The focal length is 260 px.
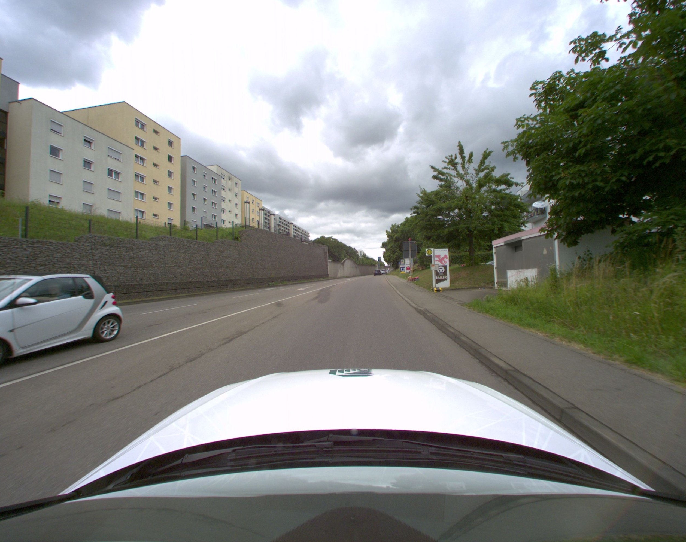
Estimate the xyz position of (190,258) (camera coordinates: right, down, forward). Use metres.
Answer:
(-10.80, -0.85, 18.89)

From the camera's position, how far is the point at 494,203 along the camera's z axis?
1727 centimetres

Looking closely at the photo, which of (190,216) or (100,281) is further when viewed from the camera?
(190,216)

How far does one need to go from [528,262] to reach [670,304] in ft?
26.2

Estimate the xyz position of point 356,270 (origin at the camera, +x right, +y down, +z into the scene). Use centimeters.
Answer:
(394, -25, 7514)

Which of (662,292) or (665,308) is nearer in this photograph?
(665,308)

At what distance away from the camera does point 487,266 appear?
17262 millimetres

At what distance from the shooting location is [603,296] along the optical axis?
5.50m

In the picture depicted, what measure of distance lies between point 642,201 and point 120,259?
22.3 metres

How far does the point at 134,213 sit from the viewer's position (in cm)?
3826

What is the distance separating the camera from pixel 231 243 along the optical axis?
78.5 ft

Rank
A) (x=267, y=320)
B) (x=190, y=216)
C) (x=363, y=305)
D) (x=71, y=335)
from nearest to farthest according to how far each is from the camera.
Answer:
(x=71, y=335) → (x=267, y=320) → (x=363, y=305) → (x=190, y=216)

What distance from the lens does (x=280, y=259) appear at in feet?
107

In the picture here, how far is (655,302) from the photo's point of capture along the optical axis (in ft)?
14.2

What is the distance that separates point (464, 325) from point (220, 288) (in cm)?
1955

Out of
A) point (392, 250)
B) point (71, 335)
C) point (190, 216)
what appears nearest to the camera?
point (71, 335)

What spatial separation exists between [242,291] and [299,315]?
573 inches

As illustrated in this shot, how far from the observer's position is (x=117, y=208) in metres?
34.6

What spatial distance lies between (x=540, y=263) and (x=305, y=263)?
3271 cm

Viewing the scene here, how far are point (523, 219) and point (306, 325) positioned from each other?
15697 mm

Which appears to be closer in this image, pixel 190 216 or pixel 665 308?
pixel 665 308

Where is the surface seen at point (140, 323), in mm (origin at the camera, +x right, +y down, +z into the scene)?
(-5944, 1523, 7890)

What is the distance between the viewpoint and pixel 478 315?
715cm
